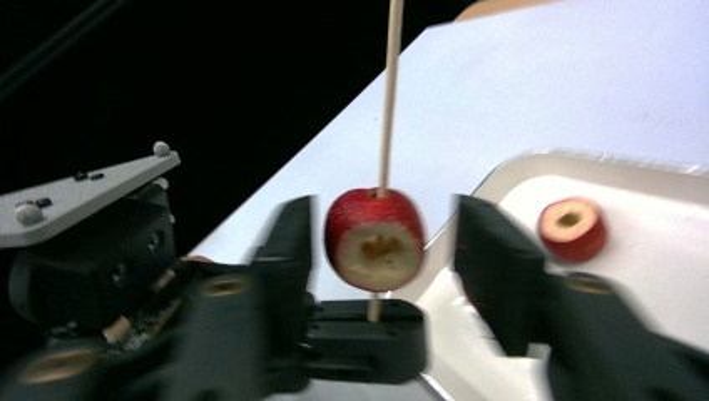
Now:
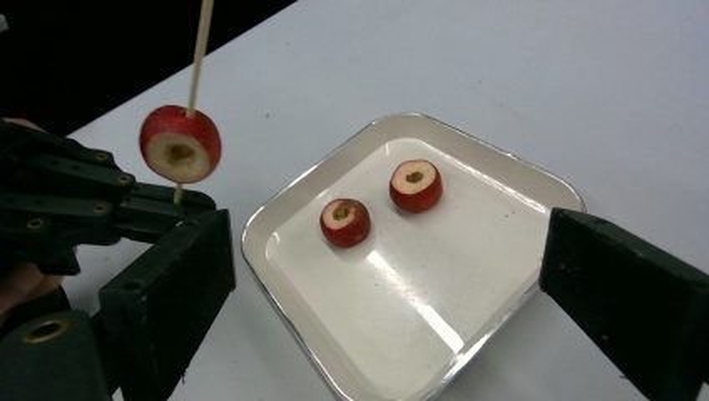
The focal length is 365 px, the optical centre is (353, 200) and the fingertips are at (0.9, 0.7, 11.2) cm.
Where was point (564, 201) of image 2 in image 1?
out of view
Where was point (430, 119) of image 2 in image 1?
[565, 151]
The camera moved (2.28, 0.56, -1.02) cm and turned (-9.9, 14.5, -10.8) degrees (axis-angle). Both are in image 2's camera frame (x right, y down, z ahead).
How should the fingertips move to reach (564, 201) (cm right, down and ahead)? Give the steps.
In image 1: out of view, so can't triangulate
Estimated depth ≈ 18.3 cm
Right of the camera = (x - centre x) × depth / focal length = (564 - 353) × 18.3 / 365 = 10.6 cm
Down from the camera = (y - centre y) × depth / focal length = (201 - 200) × 18.3 / 365 = 0.1 cm
Offset = (right, down, depth) - fingertips = (10.6, 0.1, 18.3) - (0.9, 0.7, 11.2) = (9.7, -0.6, 7.1) cm
Is that point where the fingertips would close? no
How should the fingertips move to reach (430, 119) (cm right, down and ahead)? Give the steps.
In image 1: (565, 151)
Lens distortion: small
With the camera's turn undone = (565, 151) rotated by (9.9, -14.5, 10.8) degrees = (470, 123)
Parallax in x = 470 - 430 = 40 px
Pixels from centre = 470 - 353 = 117 px
Depth = (focal length × move right - pixels from centre × move ahead) / parallax = (365 × 2.28 - 117 × (-1.02)) / 40 = (832.2 - (-119.34)) / 40 = 951.54 / 40 = 23.8 cm
Right of the camera = (x - centre x) × depth / focal length = (430 - 353) × 23.8 / 365 = 5.0 cm
Down from the camera = (y - centre y) × depth / focal length = (119 - 200) × 23.8 / 365 = -5.3 cm
Offset = (right, down, depth) - fingertips = (5.0, -5.3, 23.8) - (0.9, 0.7, 11.2) = (4.1, -6.0, 12.6) cm
Is that point where the fingertips would close? no
